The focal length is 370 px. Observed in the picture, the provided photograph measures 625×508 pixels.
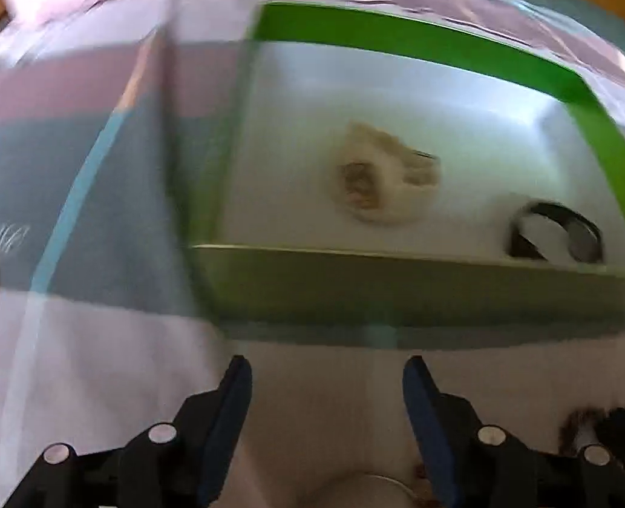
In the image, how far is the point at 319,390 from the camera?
16.8cm

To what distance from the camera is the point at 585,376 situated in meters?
0.181

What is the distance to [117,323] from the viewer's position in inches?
6.81

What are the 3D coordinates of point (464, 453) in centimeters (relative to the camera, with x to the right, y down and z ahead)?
(3.3, 4.3, 6.8)

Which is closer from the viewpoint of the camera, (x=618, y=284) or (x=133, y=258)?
(x=618, y=284)

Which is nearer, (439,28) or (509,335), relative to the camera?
(509,335)

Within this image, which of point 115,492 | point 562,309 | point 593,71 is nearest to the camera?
point 115,492

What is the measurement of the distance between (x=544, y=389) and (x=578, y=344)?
4.5cm

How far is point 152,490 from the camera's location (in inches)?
2.15

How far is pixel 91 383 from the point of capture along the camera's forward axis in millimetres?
155

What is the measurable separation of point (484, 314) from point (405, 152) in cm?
11.3

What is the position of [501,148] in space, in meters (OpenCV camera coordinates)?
(0.156, -0.089, 0.273)

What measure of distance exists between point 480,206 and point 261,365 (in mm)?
177

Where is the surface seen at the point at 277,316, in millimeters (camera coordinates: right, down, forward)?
(-17, 29, 175)

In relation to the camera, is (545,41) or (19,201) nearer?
(19,201)

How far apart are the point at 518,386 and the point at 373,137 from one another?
17.4cm

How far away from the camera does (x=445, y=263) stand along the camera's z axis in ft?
0.417

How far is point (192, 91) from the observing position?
0.269 metres

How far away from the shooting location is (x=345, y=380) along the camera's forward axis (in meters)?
0.172

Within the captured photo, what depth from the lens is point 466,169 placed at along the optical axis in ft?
0.830

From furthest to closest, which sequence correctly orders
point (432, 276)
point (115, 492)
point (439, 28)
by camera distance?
point (439, 28) > point (432, 276) > point (115, 492)

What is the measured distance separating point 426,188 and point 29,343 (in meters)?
0.239

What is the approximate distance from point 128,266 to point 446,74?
0.271 meters
